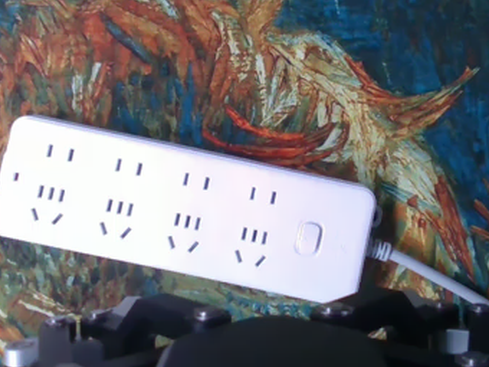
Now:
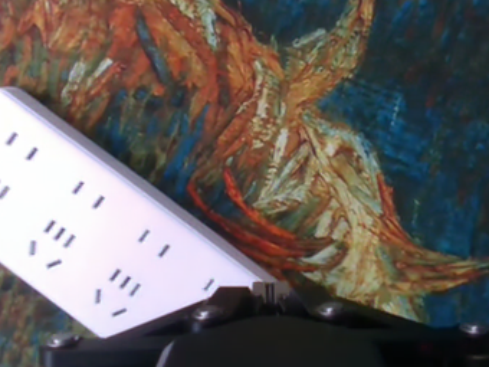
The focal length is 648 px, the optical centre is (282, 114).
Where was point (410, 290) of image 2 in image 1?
[409, 132]
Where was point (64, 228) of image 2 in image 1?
[121, 201]
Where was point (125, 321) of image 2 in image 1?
[201, 253]
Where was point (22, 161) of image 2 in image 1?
[65, 164]
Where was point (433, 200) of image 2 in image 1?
[396, 57]
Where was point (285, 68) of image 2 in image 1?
[237, 7]
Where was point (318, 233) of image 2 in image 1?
[320, 123]
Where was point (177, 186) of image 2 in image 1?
[195, 137]
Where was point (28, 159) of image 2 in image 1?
[69, 160]
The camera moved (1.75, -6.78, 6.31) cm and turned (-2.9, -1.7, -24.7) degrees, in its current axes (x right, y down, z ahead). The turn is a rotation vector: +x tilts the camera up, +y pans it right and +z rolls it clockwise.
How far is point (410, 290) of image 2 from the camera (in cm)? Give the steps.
Match in image 1: (409, 132)
Lens distortion: small
Corrected for the turn = (409, 132) rotated by (2.9, 1.7, 24.7) degrees = (416, 156)
Parallax in y = 156 - 290 = -134 px
Pixels from centre = 156 - 114 = 42 px
Depth = (focal length × move down - pixels from centre × move ahead) / parallax = (648 × (-6.78) - 42 × 6.31) / (-134) = (-4393.44 - 265.02) / (-134) = -4658.46 / (-134) = 34.8 cm
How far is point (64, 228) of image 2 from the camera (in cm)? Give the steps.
Match in image 1: (121, 201)
Lens distortion: small
Corrected for the turn = (121, 201) rotated by (2.9, 1.7, 24.7) degrees = (127, 98)
Parallax in y = 98 - 228 = -130 px
Pixels from centre = 98 - 114 = -16 px
Depth = (focal length × move down - pixels from centre × move ahead) / parallax = (648 × (-6.78) - (-16) × 6.31) / (-130) = (-4393.44 - (-100.96)) / (-130) = -4292.48 / (-130) = 33.0 cm
